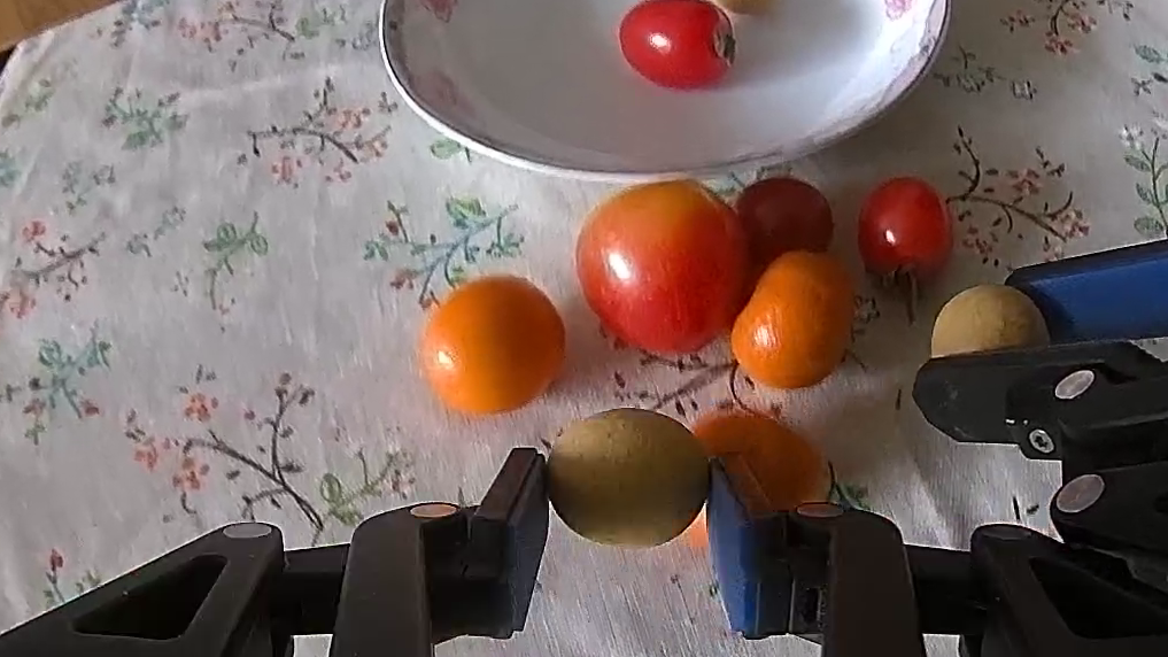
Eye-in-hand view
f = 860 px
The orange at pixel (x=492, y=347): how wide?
35mm.
